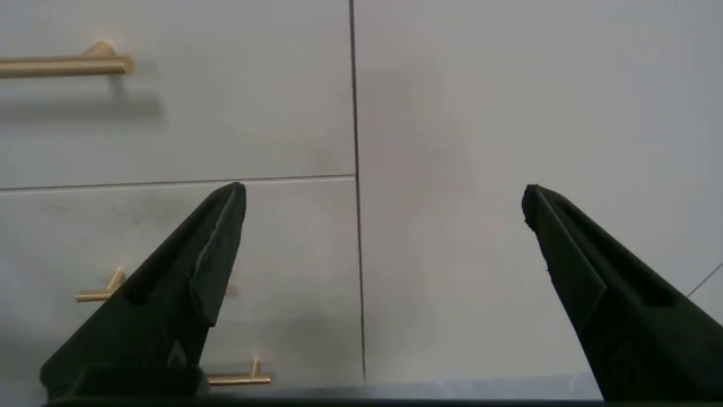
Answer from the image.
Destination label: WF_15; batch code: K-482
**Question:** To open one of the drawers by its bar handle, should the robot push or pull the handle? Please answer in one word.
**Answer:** Pull

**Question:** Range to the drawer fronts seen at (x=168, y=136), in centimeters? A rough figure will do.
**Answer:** About 24cm.

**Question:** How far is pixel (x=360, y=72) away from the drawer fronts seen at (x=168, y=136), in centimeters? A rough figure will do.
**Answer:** They're about 13cm apart.

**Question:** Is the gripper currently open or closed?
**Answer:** The gripper is open, with its two fingers spread apart.

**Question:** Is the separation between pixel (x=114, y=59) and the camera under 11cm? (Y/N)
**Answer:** N

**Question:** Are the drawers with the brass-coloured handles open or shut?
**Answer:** They appear shut

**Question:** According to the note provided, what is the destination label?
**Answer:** WF_15

